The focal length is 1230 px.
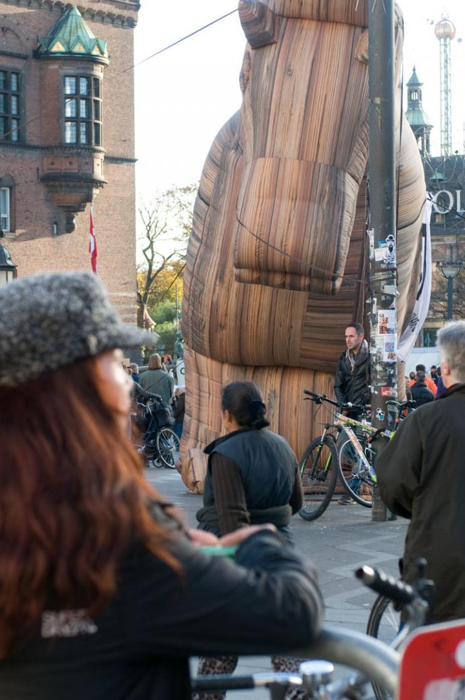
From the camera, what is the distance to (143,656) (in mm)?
1874

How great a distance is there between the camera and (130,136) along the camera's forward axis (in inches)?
1862

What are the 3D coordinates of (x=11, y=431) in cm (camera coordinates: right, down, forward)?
(-32, 12, 178)

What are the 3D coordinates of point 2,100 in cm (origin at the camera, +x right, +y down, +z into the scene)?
(-823, -892, 4422)

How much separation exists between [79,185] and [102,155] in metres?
1.64

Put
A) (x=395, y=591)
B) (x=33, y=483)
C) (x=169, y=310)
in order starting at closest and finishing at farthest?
(x=33, y=483) < (x=395, y=591) < (x=169, y=310)

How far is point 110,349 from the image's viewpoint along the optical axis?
1946mm

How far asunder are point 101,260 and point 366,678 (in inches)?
1762

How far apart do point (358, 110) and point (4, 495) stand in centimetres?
959

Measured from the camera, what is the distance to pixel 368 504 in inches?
481

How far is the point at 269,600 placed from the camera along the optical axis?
1899 mm

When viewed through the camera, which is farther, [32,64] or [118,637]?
[32,64]

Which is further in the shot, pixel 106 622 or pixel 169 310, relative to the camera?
pixel 169 310

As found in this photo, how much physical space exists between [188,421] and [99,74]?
33.9 metres

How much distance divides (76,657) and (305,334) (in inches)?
396

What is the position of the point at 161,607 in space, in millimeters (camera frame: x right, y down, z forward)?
(-107, 387, 1845)

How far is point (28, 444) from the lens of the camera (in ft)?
5.81

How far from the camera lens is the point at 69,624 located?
180 cm

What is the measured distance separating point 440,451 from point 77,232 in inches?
1641

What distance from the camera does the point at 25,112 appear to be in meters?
44.5

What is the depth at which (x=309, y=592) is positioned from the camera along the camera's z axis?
6.39ft

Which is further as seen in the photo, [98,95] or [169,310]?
[169,310]

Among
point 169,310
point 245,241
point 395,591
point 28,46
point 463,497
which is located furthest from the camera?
point 169,310
